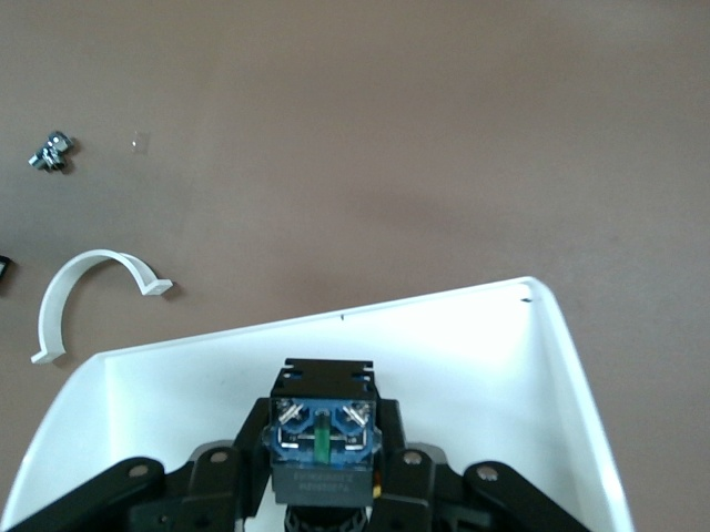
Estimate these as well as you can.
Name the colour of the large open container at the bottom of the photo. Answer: White
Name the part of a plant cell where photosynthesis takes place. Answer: The chloroplast
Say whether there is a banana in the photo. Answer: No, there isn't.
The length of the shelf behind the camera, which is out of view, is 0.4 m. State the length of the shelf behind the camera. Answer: 0.4 m
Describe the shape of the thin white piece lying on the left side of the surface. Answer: It is a curved arc, like a half ring, with small flared ends.
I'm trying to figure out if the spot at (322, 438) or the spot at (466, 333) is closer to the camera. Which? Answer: The spot at (322, 438) is in front.
